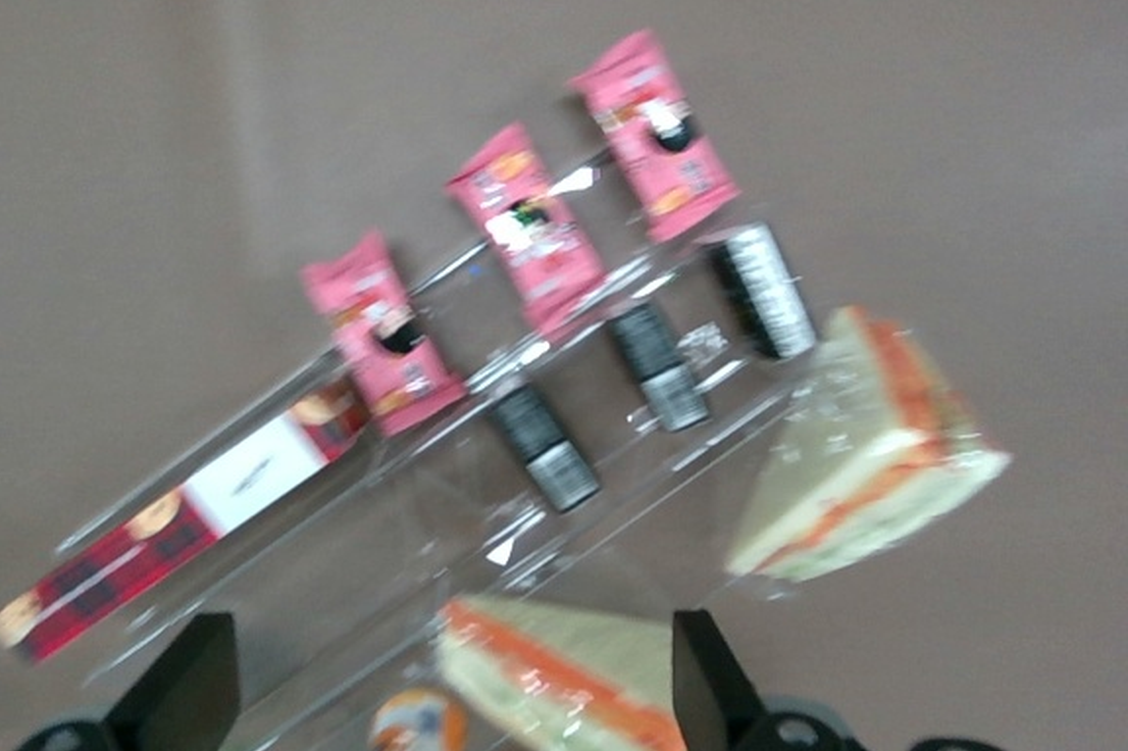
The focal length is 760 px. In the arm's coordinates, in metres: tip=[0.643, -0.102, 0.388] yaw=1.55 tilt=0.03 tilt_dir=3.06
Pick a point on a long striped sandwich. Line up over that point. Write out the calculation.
Long striped sandwich: pixel (560, 681)
Going straight down, the gripper lands at: (492, 413)
Gap right in the image ≈ 0.031 m
Gap up in the image ≈ -0.123 m
Image right, in the arm's axes = (cos(yaw), sin(yaw)) = (cos(1.55), sin(1.55)) = (0.021, 1.000)
Image up, in the arm's axes = (-sin(yaw), cos(yaw)) = (-1.000, 0.021)
Move = gap right × image right + gap up × image up = 0.031 × (0.021, 1.000) + (-0.123) × (-1.000, 0.021) = (0.124, 0.028) m
New position = tip + move = (0.643, -0.102) + (0.124, 0.028) = (0.767, -0.074) m
Length of the move = √(0.124² + 0.028²) = 0.127 m
Lined up before moving (within 0.02 m)? 0.127 ≥ 0.02, so no
